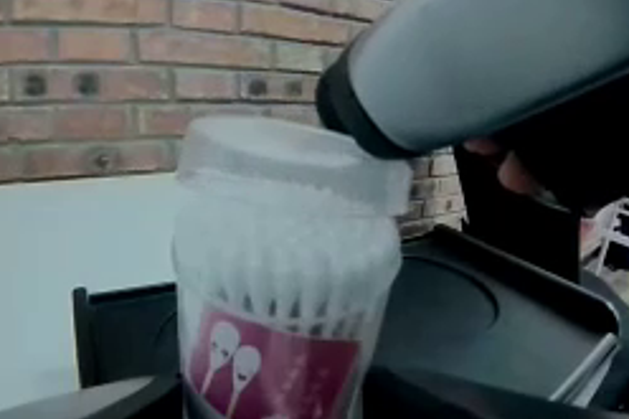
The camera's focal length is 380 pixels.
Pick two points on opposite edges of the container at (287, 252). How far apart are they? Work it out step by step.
True size ≈ 4.4 cm
Opposite edges: (177, 290), (381, 317)
Size in pixels = √((381 − 177)² + (317 − 290)²) = 206 px
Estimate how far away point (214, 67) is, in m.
0.624
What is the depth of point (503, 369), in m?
0.140
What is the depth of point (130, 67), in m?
0.562
